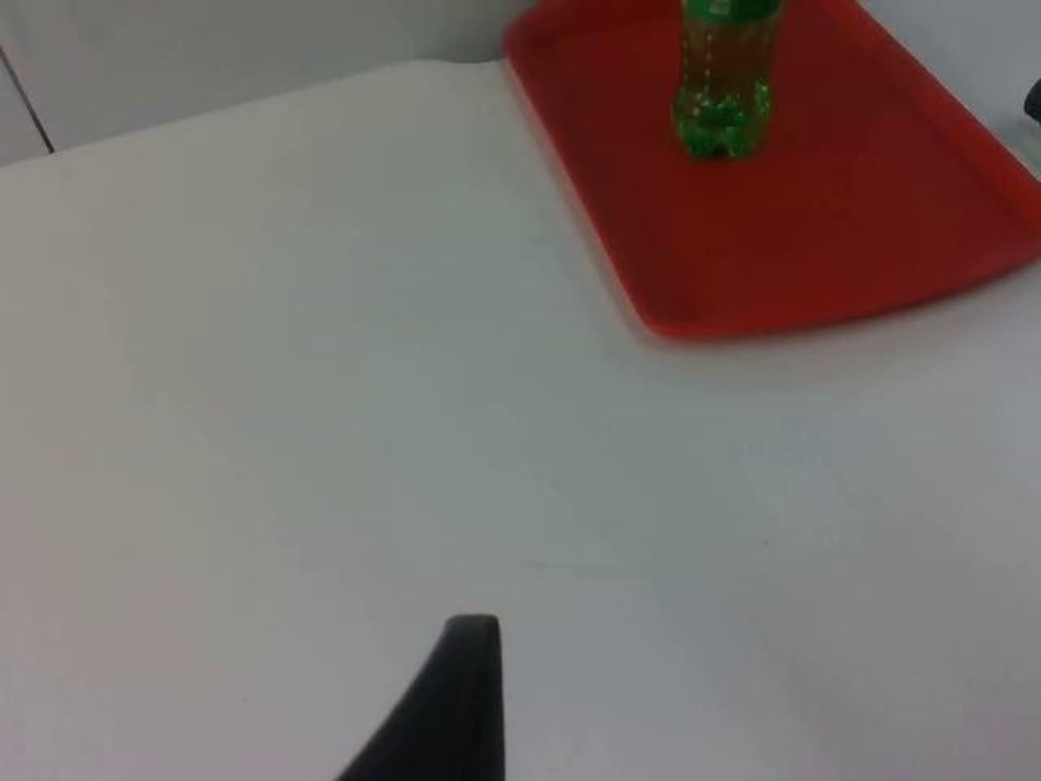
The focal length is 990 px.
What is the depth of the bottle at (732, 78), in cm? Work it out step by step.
True span ≈ 5.2 cm
Endpoints: (683, 74), (769, 81)
Span in pixels = √((769 - 683)² + (81 - 74)²) = 86 px
Distance = focal length × true span / span in pixels = 990 × 5.2 / 86 = 59.9 cm
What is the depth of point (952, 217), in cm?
59.5
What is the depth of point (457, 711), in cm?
9.1
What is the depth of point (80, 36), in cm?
64.9
